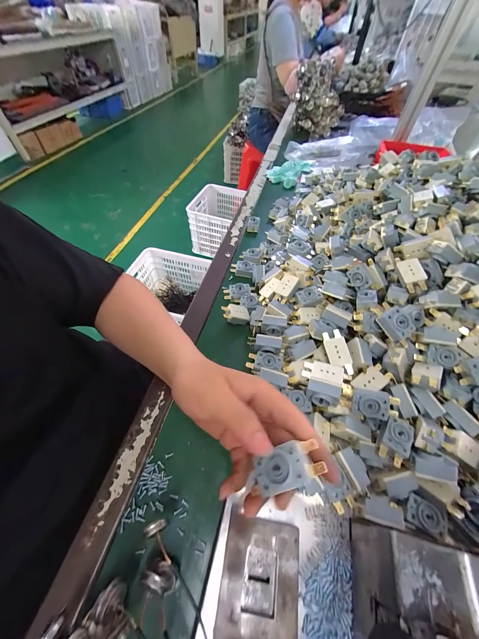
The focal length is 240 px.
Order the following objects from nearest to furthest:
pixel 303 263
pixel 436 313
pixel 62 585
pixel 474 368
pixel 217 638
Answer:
pixel 217 638 < pixel 62 585 < pixel 474 368 < pixel 436 313 < pixel 303 263

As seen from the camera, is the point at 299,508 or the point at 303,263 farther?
the point at 303,263

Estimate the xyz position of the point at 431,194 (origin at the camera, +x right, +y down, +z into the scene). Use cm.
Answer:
(32.3, -21.0, 40.5)

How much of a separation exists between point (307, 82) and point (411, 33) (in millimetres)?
1023

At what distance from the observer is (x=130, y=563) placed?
0.235 metres

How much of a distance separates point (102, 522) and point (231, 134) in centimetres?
275.3

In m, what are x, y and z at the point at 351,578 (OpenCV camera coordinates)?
(0.103, 0.239, 0.222)

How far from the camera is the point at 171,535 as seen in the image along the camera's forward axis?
250mm

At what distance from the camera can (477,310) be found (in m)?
0.298

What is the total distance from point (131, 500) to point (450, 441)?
1.154ft

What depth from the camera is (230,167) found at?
230.7cm

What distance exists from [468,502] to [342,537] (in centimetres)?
12.7

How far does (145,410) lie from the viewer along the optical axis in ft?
1.048

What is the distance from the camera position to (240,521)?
0.739 ft

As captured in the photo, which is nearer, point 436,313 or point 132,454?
point 132,454

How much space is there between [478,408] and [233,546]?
11.66 inches

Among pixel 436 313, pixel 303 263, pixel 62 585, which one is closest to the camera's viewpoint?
pixel 62 585

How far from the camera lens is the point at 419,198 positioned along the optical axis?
16.24 inches

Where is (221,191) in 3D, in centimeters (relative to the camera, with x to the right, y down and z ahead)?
(-13.1, -91.4, 171.6)

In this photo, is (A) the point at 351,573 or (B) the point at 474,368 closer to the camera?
(A) the point at 351,573

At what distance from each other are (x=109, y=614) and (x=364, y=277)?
1.460ft

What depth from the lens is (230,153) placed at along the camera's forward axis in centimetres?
220.6

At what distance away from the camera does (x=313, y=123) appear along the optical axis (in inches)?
37.96
